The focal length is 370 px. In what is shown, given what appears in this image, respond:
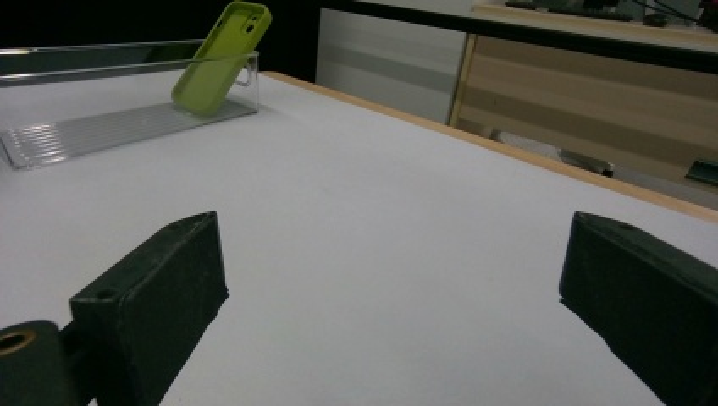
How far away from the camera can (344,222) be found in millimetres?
280

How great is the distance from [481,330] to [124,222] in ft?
0.800

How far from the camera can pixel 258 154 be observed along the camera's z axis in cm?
36.8

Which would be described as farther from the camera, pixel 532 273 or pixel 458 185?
pixel 458 185

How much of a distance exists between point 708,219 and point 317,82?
1755mm

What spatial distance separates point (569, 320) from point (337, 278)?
140 mm

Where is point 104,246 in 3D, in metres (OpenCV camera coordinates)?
(-0.161, 0.028, 0.232)

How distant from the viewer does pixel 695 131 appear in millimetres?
1103

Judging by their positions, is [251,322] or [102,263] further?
[102,263]

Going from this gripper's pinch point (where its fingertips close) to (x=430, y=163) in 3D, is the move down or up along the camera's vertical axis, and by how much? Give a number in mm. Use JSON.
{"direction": "up", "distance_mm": 48}

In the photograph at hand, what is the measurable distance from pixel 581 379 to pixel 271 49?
1593 mm

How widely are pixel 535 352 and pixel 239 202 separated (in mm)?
226

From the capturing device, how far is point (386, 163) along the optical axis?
0.378 meters

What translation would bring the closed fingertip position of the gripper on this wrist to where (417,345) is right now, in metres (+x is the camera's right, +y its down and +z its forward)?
(0.022, 0.068, 0.079)

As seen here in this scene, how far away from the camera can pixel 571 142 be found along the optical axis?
52.44 inches

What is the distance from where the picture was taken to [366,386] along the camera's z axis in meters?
0.170

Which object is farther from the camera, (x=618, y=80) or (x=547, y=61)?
(x=547, y=61)

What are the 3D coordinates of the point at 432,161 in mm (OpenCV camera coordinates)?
(79, -44, 391)

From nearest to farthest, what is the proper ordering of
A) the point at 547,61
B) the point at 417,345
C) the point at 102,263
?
the point at 417,345 < the point at 102,263 < the point at 547,61

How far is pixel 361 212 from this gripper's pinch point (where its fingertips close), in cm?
18.3

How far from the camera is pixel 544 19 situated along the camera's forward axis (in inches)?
47.84

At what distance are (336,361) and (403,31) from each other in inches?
61.73

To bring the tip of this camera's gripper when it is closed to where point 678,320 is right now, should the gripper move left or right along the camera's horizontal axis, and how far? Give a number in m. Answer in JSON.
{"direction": "right", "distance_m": 0.048}

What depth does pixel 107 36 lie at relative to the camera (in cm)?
104.3

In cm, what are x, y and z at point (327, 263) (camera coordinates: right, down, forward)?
(-2.0, 3.9, 24.0)

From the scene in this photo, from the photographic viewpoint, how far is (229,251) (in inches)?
9.51

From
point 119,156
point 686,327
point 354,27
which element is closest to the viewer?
point 686,327
